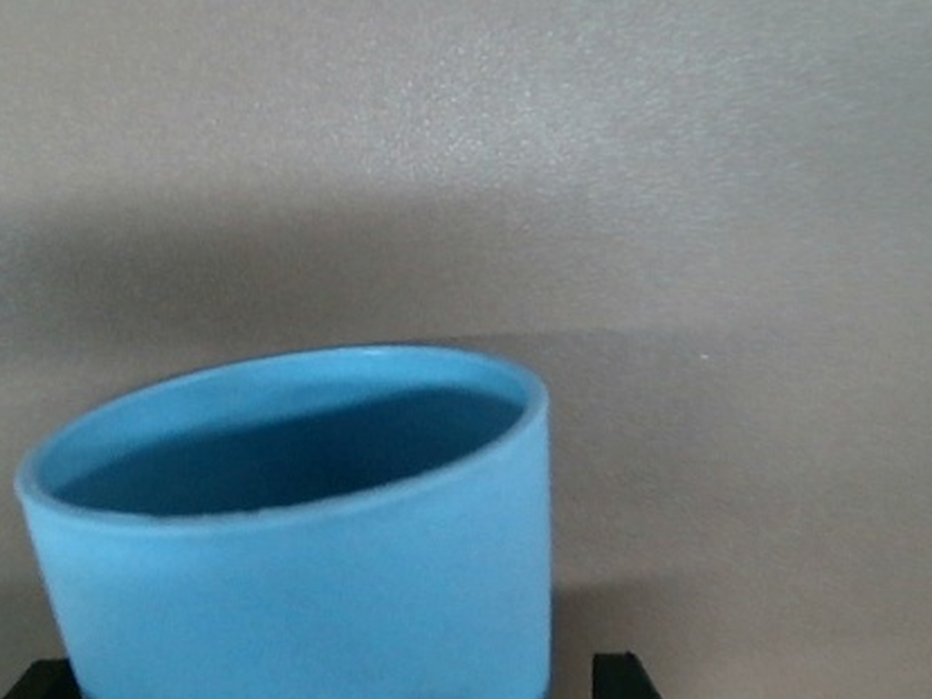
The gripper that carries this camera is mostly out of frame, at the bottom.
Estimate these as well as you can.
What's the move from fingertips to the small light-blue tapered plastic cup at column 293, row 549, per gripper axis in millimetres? 2 mm to the left, 44 mm up, 56 mm back
